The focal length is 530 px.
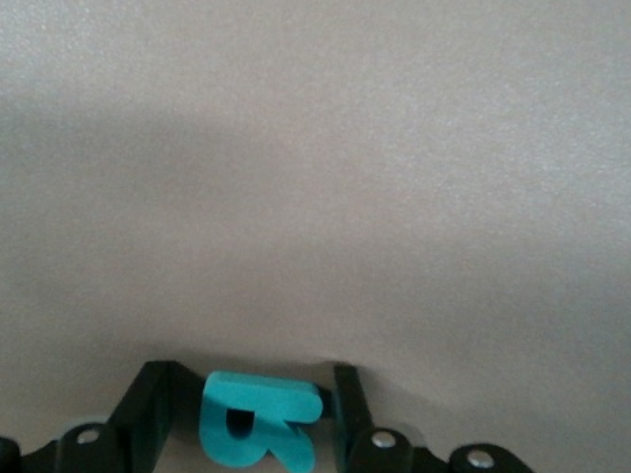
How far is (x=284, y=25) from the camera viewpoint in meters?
0.14

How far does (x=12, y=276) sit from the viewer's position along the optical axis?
14.5cm

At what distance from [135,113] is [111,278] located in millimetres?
47

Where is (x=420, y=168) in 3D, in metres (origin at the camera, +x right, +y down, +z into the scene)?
(0.029, -0.019, 0.148)

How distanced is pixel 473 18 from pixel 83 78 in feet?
0.35

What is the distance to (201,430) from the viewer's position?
0.15 m

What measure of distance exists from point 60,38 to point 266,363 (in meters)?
0.11

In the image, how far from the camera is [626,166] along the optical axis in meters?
0.15

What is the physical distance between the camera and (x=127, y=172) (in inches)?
5.61

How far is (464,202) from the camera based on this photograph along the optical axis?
151mm

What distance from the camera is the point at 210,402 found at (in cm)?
14.6

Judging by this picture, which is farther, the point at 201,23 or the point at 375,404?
the point at 375,404

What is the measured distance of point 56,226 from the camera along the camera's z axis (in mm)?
143

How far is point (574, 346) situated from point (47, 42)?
172 millimetres

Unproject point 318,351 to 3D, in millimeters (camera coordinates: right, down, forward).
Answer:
(1, 33, 154)

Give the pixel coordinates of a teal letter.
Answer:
(254, 424)
